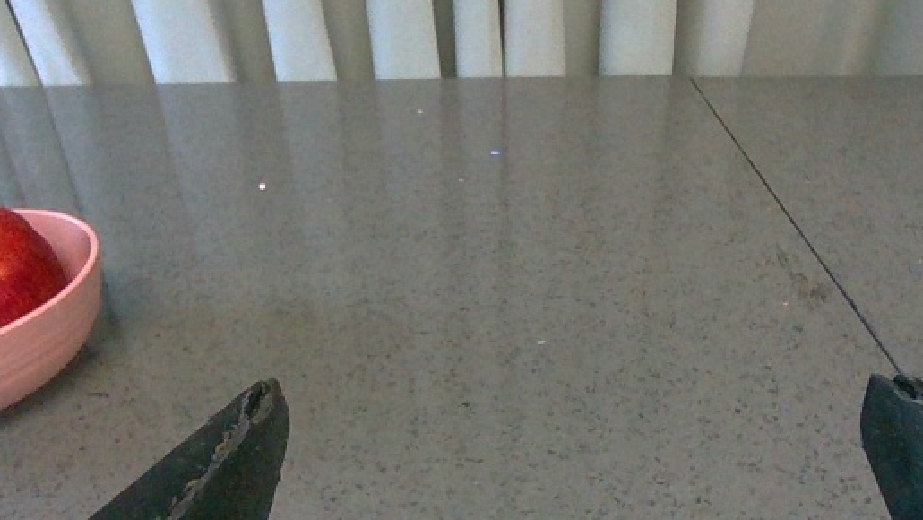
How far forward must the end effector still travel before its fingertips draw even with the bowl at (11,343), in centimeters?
14.9
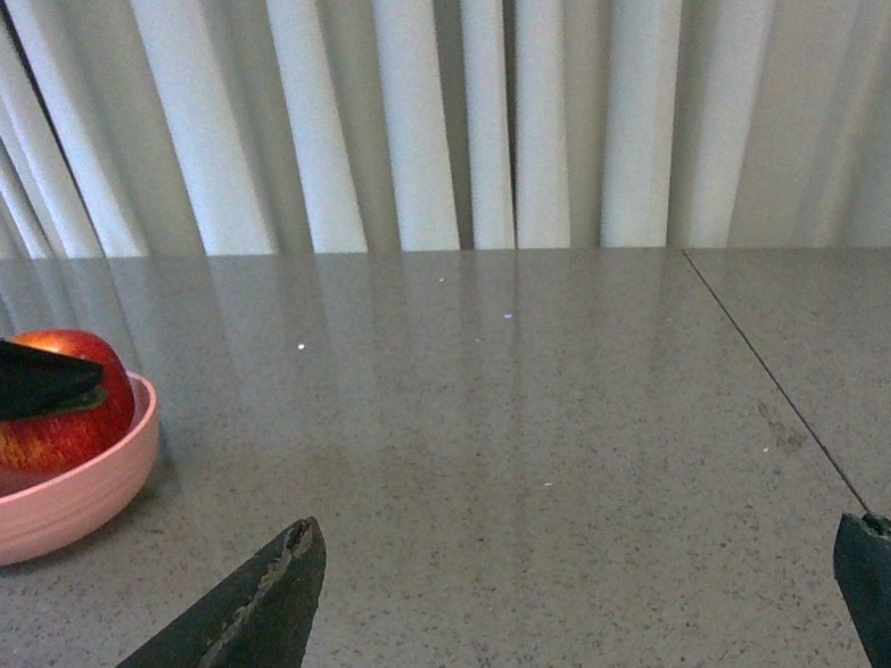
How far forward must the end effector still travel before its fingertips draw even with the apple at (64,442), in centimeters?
18.1
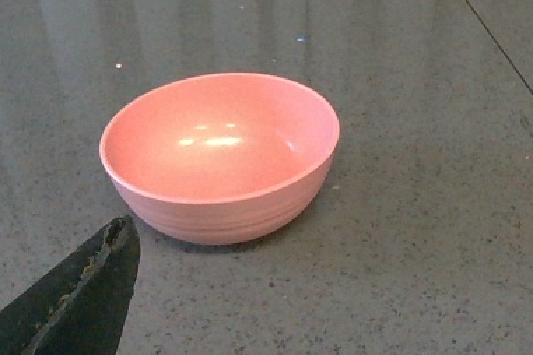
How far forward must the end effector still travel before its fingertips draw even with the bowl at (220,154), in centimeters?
24.2
